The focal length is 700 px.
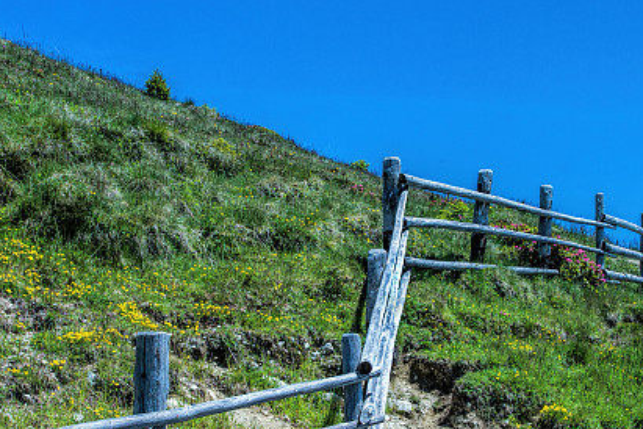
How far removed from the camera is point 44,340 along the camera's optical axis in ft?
29.0

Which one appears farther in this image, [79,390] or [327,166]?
[327,166]

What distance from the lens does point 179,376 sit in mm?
8652

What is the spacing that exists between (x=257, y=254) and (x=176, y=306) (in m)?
2.44

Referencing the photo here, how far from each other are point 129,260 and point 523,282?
7.23m

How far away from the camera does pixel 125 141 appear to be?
1553cm

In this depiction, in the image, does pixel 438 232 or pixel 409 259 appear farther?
pixel 438 232

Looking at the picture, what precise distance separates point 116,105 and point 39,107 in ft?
15.3

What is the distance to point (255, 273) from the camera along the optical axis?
11.5m

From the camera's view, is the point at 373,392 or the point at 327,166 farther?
the point at 327,166

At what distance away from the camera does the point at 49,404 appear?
7602 millimetres

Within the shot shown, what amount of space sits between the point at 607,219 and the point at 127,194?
10785mm

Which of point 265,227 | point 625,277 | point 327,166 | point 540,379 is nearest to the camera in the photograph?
point 540,379

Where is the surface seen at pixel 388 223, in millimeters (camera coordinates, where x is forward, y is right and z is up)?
(11050, 1092, -147)

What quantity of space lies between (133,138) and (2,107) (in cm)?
268

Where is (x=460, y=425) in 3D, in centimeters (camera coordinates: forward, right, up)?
(861, 178, -268)

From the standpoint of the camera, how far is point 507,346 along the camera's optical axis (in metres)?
10.2

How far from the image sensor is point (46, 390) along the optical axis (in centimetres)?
794

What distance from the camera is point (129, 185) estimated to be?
1370 cm

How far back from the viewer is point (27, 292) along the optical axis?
991cm

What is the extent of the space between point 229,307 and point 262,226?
10.3 feet

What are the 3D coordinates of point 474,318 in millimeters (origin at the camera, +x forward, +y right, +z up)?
(11054, 2502, -1698)

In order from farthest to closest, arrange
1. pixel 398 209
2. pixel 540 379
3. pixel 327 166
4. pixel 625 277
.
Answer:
pixel 327 166, pixel 625 277, pixel 398 209, pixel 540 379
